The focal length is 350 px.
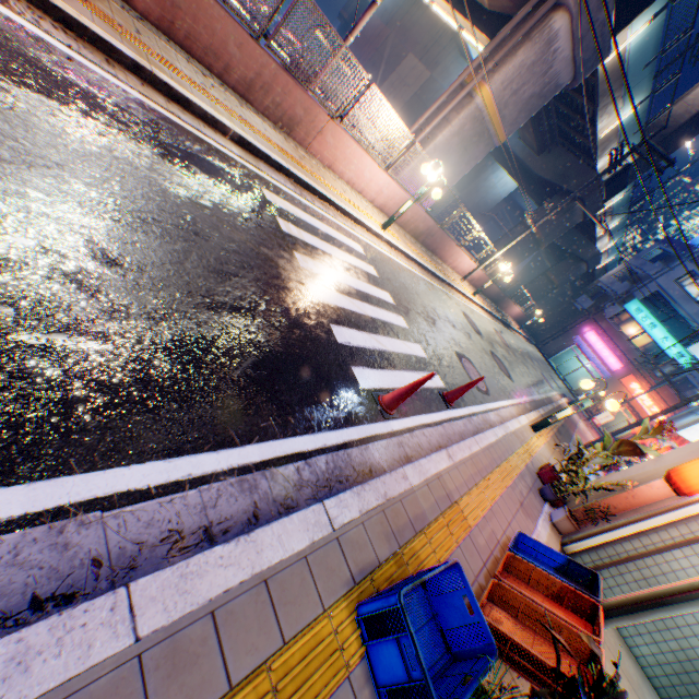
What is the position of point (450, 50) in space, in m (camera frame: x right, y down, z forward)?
(6.82, -20.17, 23.59)

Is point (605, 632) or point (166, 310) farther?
point (605, 632)

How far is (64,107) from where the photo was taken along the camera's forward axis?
11.4 feet

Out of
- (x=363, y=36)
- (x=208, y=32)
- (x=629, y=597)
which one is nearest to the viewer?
(x=629, y=597)

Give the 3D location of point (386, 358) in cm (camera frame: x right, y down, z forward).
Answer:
(61, 15, 578)

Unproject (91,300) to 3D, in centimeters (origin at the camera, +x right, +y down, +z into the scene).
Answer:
(-183, -34, 248)

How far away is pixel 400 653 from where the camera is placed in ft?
6.86

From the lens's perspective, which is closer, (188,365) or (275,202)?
(188,365)

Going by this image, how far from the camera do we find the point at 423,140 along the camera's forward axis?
13422 mm

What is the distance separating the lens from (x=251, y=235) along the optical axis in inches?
190

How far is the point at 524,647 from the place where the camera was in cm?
276

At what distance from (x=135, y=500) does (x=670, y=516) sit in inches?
283

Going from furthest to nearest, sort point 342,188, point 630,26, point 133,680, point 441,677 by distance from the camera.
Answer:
point 630,26 > point 342,188 > point 441,677 > point 133,680

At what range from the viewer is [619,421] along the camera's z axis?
122 feet

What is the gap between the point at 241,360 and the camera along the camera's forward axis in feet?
10.6

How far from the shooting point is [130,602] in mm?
1536

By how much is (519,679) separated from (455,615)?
1224 millimetres

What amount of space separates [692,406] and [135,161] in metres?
33.2

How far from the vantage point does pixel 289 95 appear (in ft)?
26.0

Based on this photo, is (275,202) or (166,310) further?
(275,202)

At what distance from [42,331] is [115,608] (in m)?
1.62

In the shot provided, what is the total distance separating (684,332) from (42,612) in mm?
45434

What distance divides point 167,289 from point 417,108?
91.6 feet
